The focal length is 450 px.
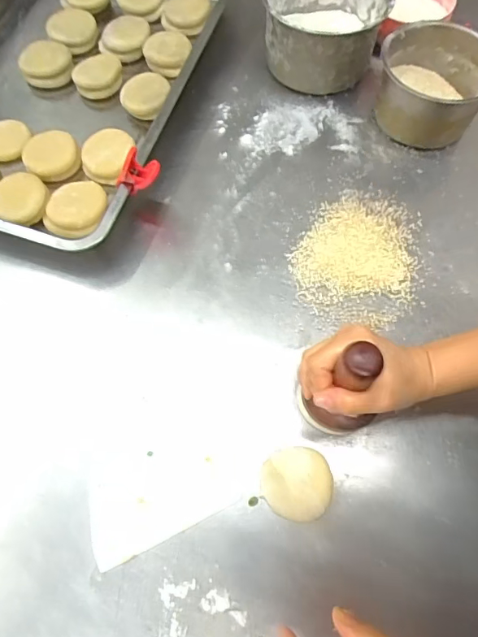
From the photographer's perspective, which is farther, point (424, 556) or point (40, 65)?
point (40, 65)

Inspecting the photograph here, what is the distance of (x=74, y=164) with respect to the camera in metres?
0.516

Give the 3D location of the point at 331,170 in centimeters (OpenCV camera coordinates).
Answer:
(10.8, -17.4, 53.0)

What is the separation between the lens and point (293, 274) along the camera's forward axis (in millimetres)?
473

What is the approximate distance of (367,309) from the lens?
1.499ft

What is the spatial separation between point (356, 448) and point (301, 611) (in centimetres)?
13.6

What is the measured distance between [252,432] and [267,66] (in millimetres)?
477

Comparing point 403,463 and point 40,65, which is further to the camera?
point 40,65

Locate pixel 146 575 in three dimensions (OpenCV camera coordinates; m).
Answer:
(-0.075, 0.209, 0.367)

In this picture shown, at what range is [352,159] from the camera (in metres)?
0.537

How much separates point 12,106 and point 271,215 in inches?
14.96

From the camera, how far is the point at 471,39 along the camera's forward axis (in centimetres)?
52.7

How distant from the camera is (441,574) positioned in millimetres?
362

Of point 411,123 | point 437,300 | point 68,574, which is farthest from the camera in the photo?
point 411,123

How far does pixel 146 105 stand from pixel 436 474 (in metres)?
0.504

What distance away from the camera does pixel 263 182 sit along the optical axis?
525mm

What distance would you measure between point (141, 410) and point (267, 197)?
275 mm

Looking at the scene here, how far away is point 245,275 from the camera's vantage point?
476 millimetres

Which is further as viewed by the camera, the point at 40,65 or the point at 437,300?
the point at 40,65

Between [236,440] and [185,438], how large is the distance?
4.6 centimetres

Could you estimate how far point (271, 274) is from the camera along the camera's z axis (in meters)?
0.476

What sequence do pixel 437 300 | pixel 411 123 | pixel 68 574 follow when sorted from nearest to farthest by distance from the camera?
pixel 68 574, pixel 437 300, pixel 411 123

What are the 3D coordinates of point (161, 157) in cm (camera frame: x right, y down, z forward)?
(-9.1, -19.0, 53.2)
